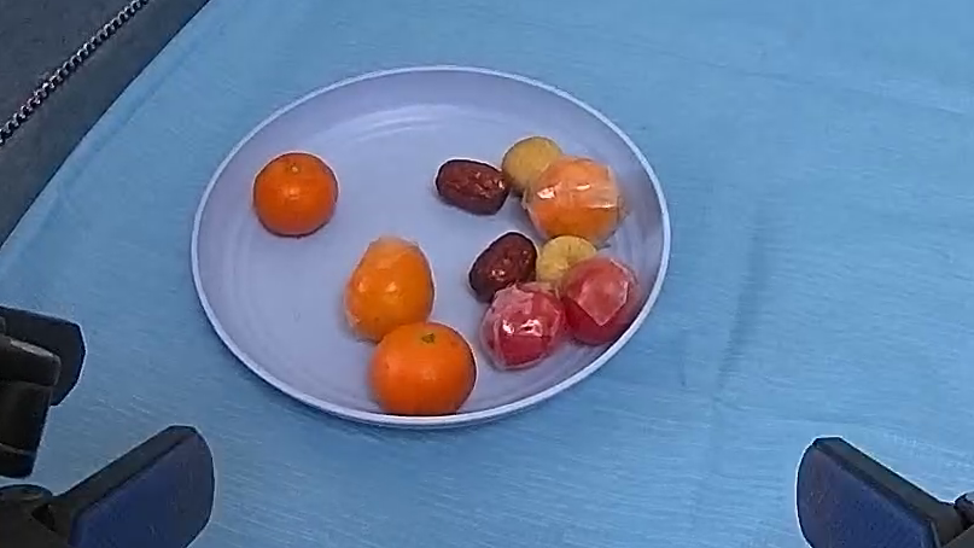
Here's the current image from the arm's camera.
Q1. If a gripper is opened to exactly fit the orange located at 424,365 and then used on the fruit-filled plate located at 390,283, would the opening be too wide or too narrow?
[a] too wide
[b] too narrow
A1. [b] too narrow

Q2. Claim one: the orange located at 424,365 is bigger than the fruit-filled plate located at 390,283. Claim two: the fruit-filled plate located at 390,283 is bigger than the orange located at 424,365. Which claim is false, claim one or claim two?
[a] claim two
[b] claim one
A2. [b] claim one

